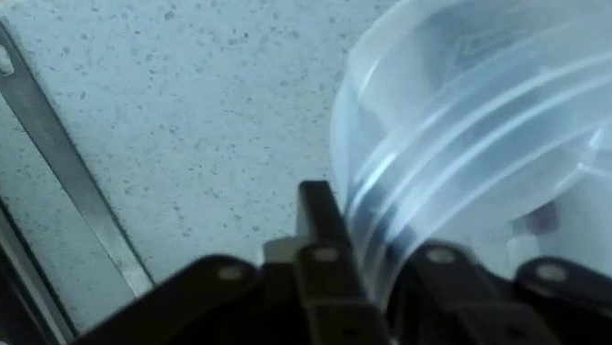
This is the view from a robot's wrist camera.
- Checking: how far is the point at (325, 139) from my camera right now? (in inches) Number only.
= 15.1
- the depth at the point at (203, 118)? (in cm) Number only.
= 36.6
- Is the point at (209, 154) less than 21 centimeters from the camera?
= No
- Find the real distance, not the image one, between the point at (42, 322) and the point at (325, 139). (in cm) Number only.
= 20.8
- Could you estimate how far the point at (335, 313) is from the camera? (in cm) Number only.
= 10.4
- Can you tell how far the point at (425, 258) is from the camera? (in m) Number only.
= 0.131
